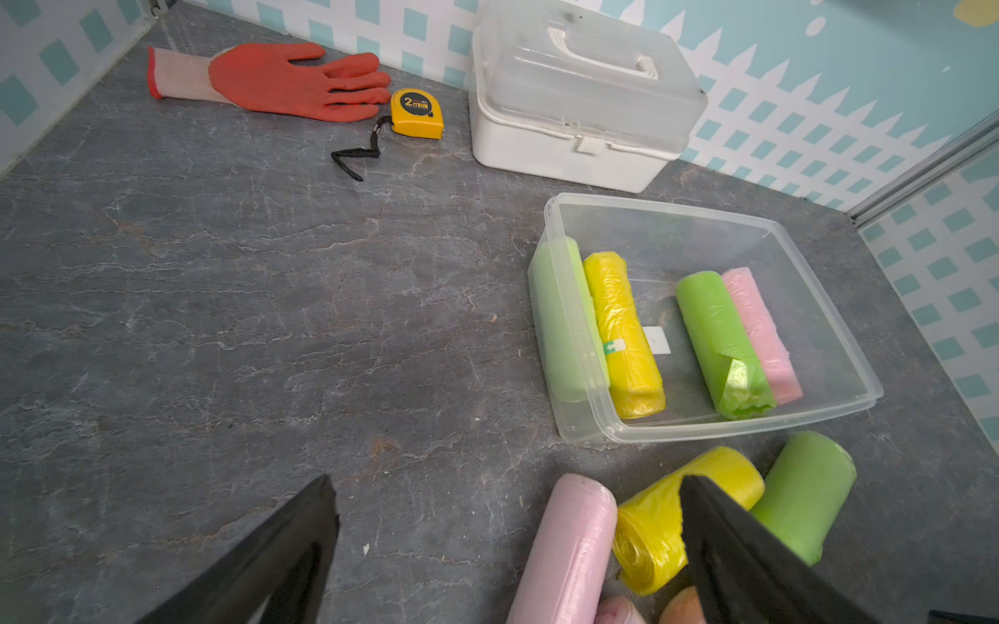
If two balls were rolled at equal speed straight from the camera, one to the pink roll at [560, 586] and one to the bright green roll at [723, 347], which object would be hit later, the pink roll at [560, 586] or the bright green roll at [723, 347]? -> The bright green roll
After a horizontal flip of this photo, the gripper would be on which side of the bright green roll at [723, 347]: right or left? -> Right
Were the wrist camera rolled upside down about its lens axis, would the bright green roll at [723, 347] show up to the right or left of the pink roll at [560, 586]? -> Left
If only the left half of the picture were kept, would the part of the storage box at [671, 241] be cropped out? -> Yes
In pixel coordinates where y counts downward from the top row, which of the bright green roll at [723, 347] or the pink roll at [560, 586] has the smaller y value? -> The bright green roll
